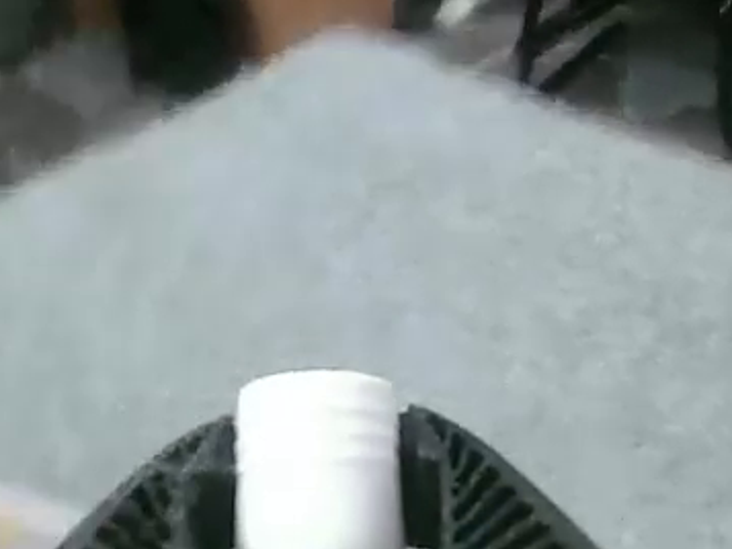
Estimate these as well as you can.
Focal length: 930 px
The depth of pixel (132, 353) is 0.486 m.
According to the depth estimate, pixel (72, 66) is 2.164 m from the camera.
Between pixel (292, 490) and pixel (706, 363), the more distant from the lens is pixel (706, 363).
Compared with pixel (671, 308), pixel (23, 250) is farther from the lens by 0.105 m.
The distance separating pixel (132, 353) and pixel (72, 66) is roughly 1.839 m.
